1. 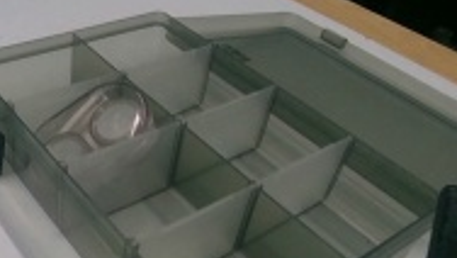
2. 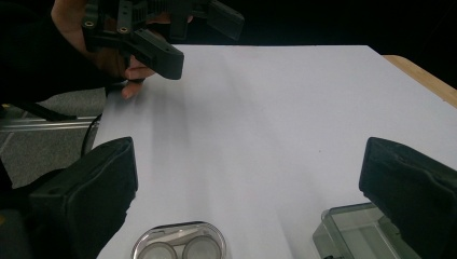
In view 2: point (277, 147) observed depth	10.3 inches
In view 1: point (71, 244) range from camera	8.7 inches
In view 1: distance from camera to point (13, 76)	10.8 inches
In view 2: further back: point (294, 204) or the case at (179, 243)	Point (294, 204)
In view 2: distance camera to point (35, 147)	39.2 inches
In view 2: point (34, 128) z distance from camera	42.1 inches
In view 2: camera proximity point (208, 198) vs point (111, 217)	Point (111, 217)
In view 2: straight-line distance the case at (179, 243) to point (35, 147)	45.2 inches
